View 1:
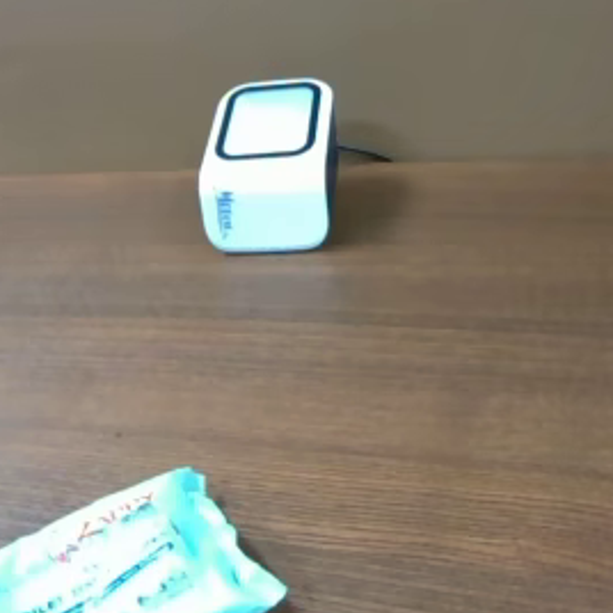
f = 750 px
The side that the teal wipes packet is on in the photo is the left.
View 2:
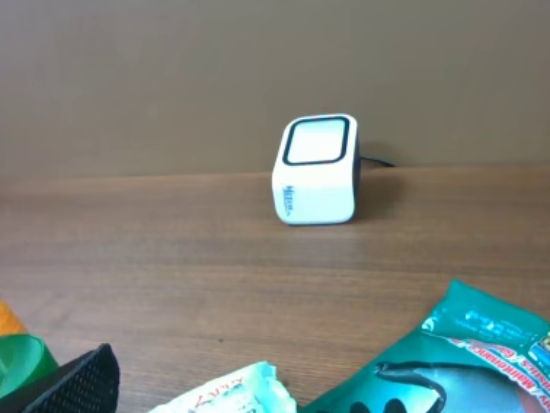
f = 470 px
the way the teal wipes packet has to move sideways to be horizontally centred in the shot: left.
